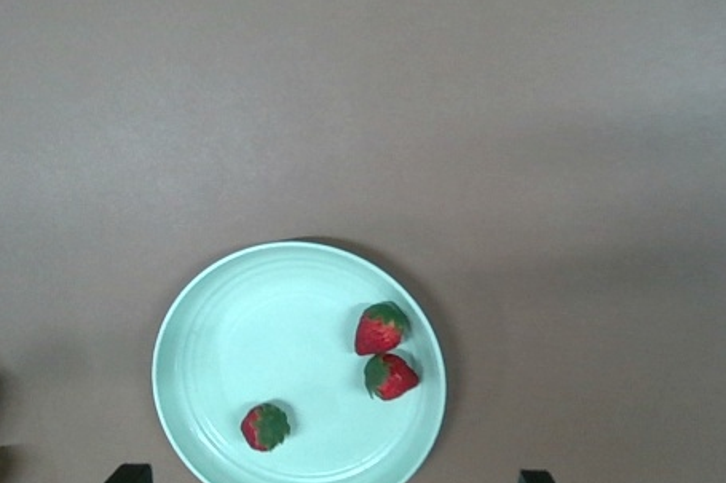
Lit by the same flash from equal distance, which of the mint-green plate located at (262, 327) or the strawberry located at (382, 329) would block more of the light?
The mint-green plate.

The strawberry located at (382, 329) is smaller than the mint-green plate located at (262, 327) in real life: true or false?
True.

